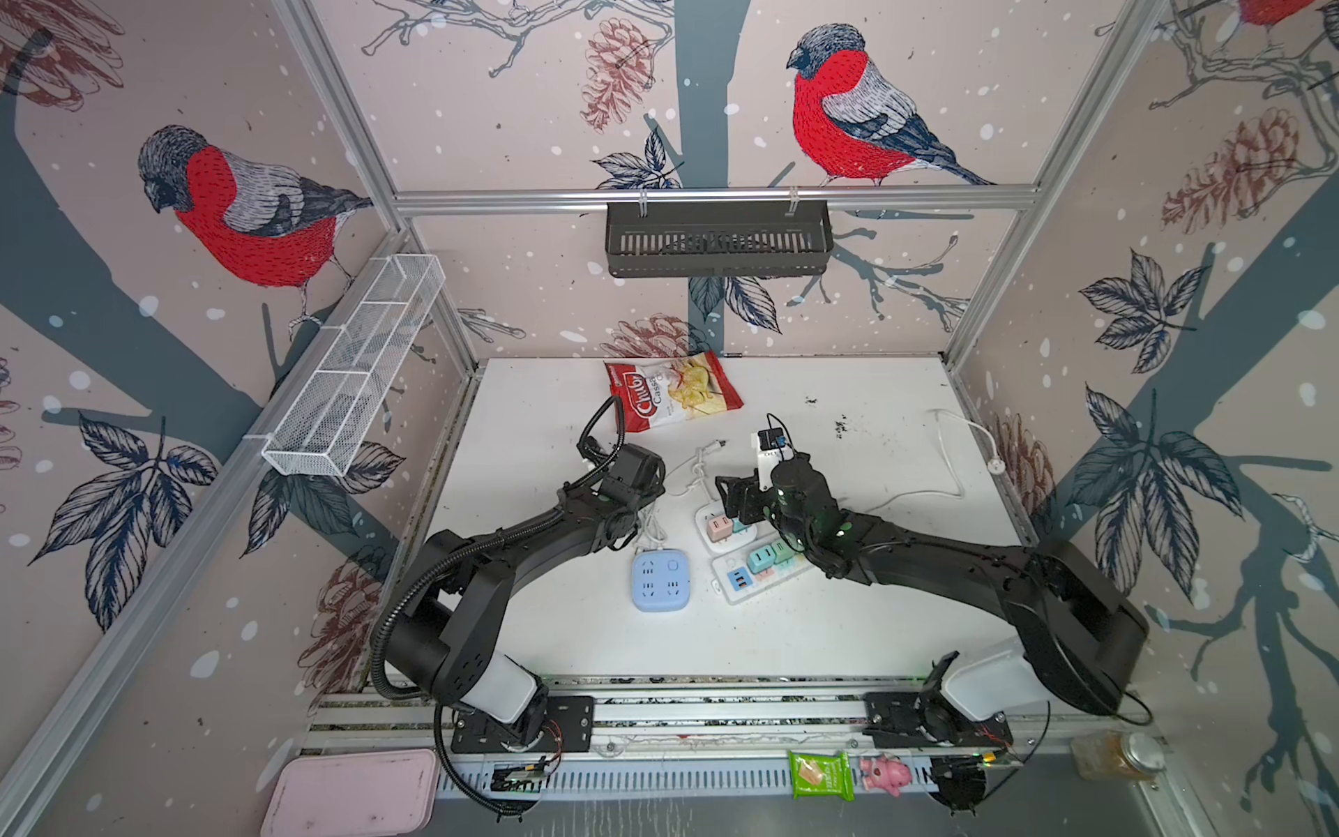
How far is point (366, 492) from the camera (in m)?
0.900
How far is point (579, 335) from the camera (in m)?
1.225
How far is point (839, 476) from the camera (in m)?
1.016
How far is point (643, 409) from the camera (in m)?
1.082
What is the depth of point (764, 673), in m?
0.804
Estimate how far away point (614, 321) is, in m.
1.201
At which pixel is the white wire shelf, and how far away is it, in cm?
(397, 297), 92.0 cm
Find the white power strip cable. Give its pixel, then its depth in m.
(996, 466), 1.017 m
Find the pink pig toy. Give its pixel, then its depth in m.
(893, 773), 0.685 m
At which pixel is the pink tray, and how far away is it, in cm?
(394, 782), 68.8 cm
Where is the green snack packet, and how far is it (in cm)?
(811, 775), 69.5 cm
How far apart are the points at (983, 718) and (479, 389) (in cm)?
111.0
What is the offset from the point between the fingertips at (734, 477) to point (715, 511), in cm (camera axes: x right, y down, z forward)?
-2.9, 7.5, 7.7
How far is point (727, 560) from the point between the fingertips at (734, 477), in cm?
14.9
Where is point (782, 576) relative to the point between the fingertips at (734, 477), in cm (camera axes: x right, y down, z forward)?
8.2, 16.9, 0.0
